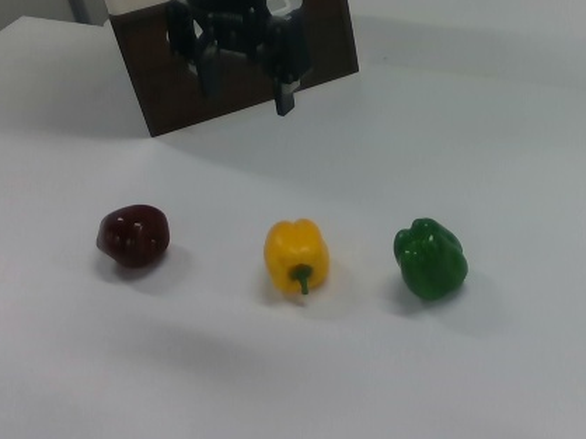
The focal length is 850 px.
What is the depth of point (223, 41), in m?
0.803
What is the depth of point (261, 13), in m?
0.775
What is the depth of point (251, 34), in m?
0.781
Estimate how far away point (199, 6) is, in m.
0.757
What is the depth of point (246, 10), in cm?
77.1
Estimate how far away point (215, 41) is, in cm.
80.9
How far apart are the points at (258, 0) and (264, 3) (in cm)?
1.0
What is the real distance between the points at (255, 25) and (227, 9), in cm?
3.2
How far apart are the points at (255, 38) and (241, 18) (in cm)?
2.2
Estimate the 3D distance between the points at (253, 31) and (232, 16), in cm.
2.5
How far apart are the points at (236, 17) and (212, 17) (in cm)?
2.9
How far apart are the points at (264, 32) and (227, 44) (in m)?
0.045
